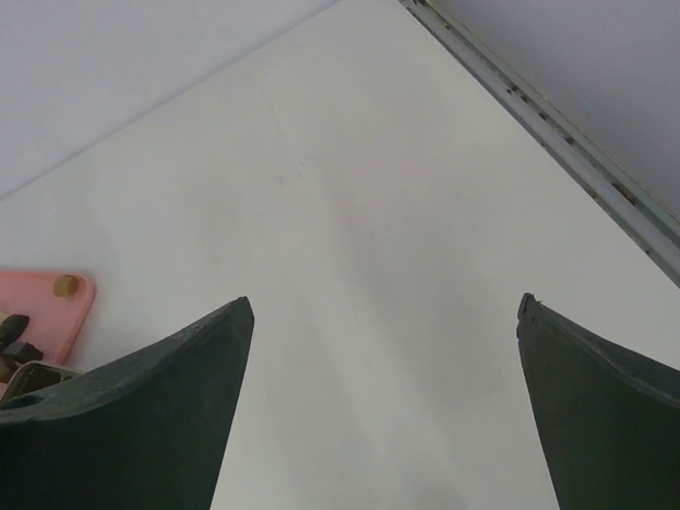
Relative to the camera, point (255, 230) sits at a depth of 51.5 cm.
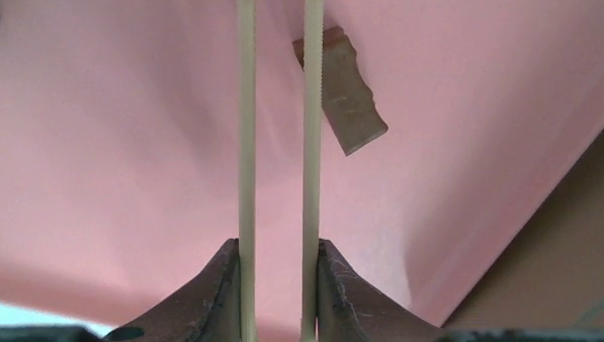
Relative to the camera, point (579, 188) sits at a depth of 16.0 cm.
